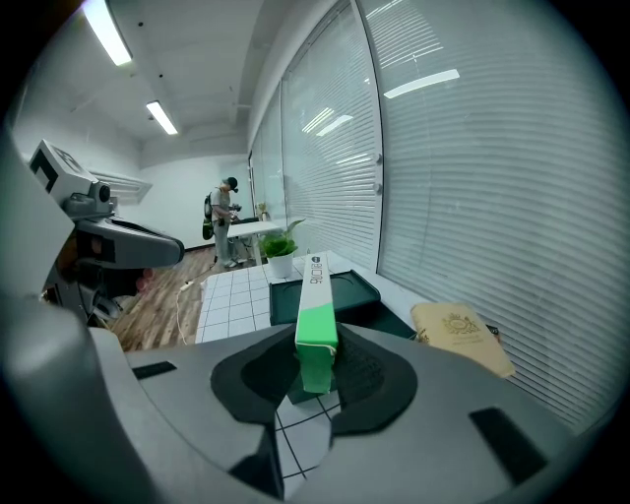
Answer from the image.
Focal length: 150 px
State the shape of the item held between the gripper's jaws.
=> A long rectangular box
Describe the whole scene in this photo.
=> A gripper holds a slim white and green box above a white tiled table with a dark green tray, a potted plant and a tan item with a printed crest. A person wearing a cap stands further back in a white room, and another robot arm is visible on the left. Glass panels with white blinds run along the right side.
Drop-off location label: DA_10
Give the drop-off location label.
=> DA_10
Who is nearer to the camera, the point at column 217, row 204 or the dark box at column 355, row 292?
=> The dark box at column 355, row 292.
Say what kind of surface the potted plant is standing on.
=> The plant stands on a white table surface with a grid of dark lines.
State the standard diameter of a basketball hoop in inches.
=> 18 inches
